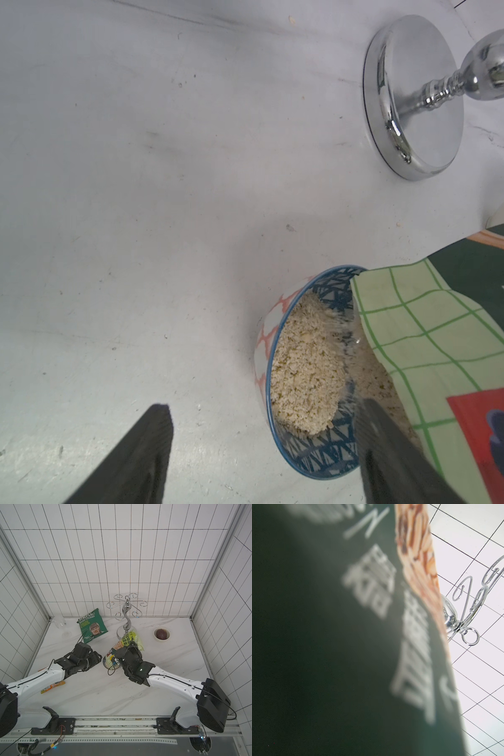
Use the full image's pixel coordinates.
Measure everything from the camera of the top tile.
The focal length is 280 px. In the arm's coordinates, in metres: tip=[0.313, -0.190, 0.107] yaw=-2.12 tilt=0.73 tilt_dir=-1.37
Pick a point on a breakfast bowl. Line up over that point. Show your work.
Breakfast bowl: pixel (315, 463)
Spot straight below the gripper: (165, 341)
Error right in the image: about 0.069 m
Error up in the image: about -0.063 m
Image right, in the arm's axes = (cos(yaw), sin(yaw)) = (cos(-2.12), sin(-2.12)) = (-0.522, -0.853)
Image up, in the arm's axes = (-sin(yaw), cos(yaw)) = (0.853, -0.522)
Move = error right * image right + error up * image up = 0.069 * (-0.522, -0.853) + (-0.063) * (0.853, -0.522) = (-0.090, -0.026) m
New position = tip + move = (0.313, -0.190) + (-0.090, -0.026) = (0.223, -0.216) m
Length of the move = sqrt((-0.090)^2 + (-0.026)^2) = 0.094 m
Already lined up (within 0.02 m)? 0.094 >= 0.02, so no
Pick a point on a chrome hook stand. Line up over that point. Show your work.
Chrome hook stand: pixel (411, 96)
Spot straight below the gripper: (165, 341)
Error right in the image: about 0.227 m
Error up in the image: about 0.190 m
Image right, in the arm's axes = (cos(yaw), sin(yaw)) = (cos(-2.12), sin(-2.12)) = (-0.522, -0.853)
Image up, in the arm's axes = (-sin(yaw), cos(yaw)) = (0.853, -0.522)
Move = error right * image right + error up * image up = 0.227 * (-0.522, -0.853) + 0.190 * (0.853, -0.522) = (0.044, -0.293) m
New position = tip + move = (0.313, -0.190) + (0.044, -0.293) = (0.357, -0.483) m
Length of the move = sqrt(0.044^2 + (-0.293)^2) = 0.296 m
Already lined up (within 0.02 m)? 0.296 >= 0.02, so no
